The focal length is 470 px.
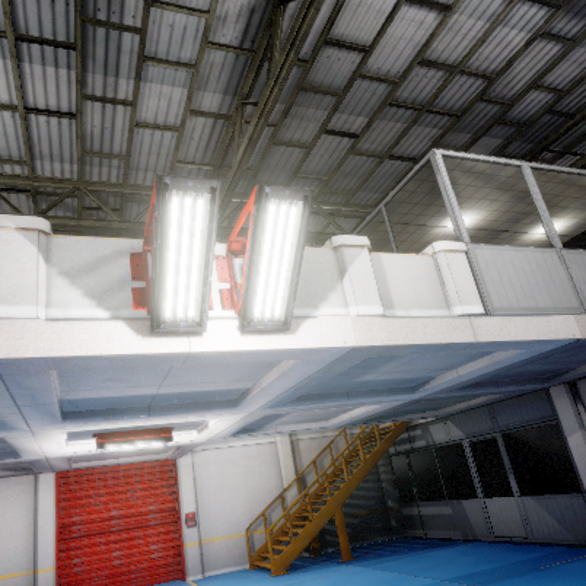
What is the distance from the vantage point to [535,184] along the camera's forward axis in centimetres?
892

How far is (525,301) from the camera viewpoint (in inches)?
295

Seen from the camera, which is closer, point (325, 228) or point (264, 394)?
point (264, 394)

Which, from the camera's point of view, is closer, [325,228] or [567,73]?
[567,73]

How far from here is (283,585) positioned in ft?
37.4

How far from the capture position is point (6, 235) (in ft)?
15.2

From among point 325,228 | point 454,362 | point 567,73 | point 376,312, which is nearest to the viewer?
point 376,312

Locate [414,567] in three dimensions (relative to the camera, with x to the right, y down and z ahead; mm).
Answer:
(3007, 6926, 11562)

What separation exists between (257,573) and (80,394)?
1031 centimetres

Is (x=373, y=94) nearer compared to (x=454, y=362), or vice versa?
(x=454, y=362)

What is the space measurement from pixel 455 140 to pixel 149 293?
8957 millimetres

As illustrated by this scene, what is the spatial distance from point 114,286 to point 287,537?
1297 centimetres

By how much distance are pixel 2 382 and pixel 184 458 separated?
38.0ft

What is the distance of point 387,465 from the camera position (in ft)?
60.2

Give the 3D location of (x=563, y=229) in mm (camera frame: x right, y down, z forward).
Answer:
(6324, -1437, 11918)

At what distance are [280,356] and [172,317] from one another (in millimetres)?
1500

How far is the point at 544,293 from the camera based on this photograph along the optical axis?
7731mm

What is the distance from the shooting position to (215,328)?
5.16 metres

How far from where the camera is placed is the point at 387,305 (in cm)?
644

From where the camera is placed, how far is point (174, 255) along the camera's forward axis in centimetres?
459

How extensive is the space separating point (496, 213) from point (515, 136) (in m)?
2.34

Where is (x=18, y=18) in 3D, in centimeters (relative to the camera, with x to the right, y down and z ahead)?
(-402, -397, 673)

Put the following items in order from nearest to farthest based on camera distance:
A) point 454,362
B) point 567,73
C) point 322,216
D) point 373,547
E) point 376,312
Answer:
point 376,312
point 454,362
point 567,73
point 322,216
point 373,547
